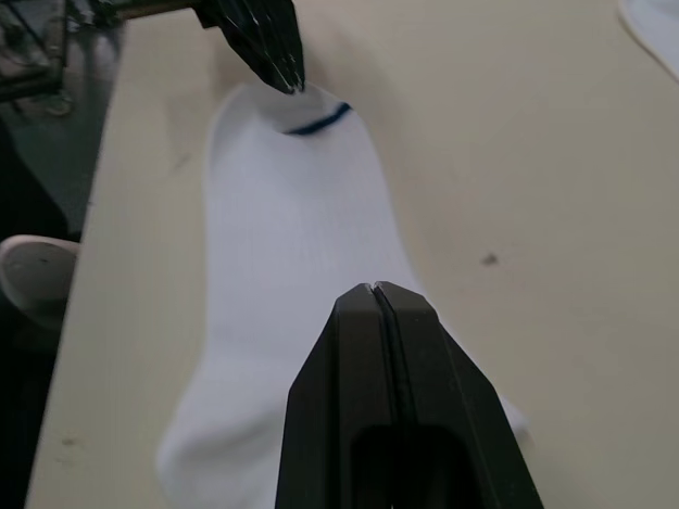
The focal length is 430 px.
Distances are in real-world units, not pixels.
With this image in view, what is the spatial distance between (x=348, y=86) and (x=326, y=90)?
0.042ft

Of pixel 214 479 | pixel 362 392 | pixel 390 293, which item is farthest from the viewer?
pixel 214 479

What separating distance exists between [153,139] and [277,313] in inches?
5.26

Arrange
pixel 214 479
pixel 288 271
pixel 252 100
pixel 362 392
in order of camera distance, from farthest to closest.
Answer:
pixel 252 100, pixel 288 271, pixel 214 479, pixel 362 392

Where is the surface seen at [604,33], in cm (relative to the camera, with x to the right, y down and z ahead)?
(16.9, -14.1, 26.5)

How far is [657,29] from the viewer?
25.9 cm

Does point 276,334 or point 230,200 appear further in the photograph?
point 230,200

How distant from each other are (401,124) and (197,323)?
0.142 m

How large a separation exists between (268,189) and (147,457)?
0.388ft

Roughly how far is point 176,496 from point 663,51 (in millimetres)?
329

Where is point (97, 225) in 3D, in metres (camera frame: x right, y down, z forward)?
(-0.111, -0.013, 0.192)

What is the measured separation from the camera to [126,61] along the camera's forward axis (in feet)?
0.917

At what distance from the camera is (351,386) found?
0.201 ft

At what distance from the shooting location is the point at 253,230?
183 mm

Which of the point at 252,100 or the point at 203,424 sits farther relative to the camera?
the point at 252,100

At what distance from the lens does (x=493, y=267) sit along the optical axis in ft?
0.542

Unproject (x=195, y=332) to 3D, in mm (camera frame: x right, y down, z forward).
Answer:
(-53, 29, 156)

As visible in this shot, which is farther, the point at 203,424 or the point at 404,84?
the point at 404,84

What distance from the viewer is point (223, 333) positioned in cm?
15.5

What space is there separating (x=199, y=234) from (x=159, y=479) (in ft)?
0.315

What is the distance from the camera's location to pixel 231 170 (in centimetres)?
20.7

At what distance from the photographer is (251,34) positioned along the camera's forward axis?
0.622 ft

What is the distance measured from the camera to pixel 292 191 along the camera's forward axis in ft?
0.643
